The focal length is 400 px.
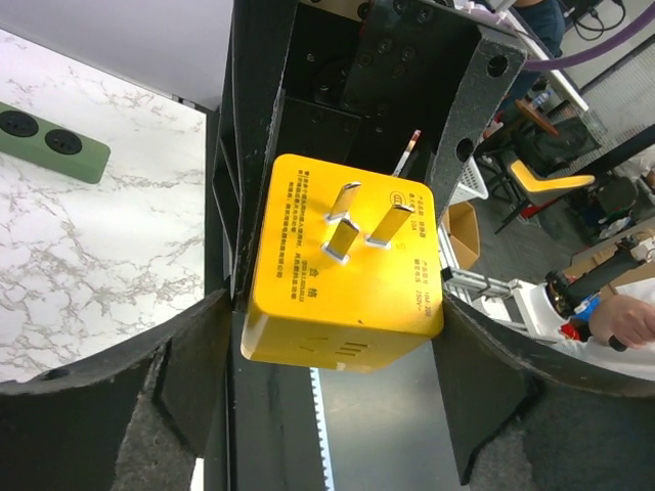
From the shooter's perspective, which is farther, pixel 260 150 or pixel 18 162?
pixel 18 162

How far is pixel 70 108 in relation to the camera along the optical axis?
20.76 inches

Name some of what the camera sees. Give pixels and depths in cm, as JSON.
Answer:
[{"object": "plug", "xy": [343, 291], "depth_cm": 11.9}, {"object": "green power strip", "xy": [53, 143], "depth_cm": 45.7}]

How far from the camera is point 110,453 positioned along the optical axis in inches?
2.66

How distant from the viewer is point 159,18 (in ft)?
2.004

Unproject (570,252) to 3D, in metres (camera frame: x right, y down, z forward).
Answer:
(2.491, 0.056, 4.179)

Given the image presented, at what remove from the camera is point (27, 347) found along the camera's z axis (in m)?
0.371

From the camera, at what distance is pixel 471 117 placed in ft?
0.515

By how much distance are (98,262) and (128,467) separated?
441 mm

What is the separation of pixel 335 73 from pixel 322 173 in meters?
0.061

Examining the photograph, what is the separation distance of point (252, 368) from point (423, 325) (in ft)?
1.379

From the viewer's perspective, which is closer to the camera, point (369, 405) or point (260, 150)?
point (260, 150)

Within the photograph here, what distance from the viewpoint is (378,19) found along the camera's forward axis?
0.485 ft

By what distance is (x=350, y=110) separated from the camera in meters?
0.176

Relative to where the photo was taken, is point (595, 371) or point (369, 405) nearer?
point (595, 371)

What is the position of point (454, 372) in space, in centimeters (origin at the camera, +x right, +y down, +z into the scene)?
(3.5, 3.6, 11.5)

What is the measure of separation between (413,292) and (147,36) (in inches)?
27.08

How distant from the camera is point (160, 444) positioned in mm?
87
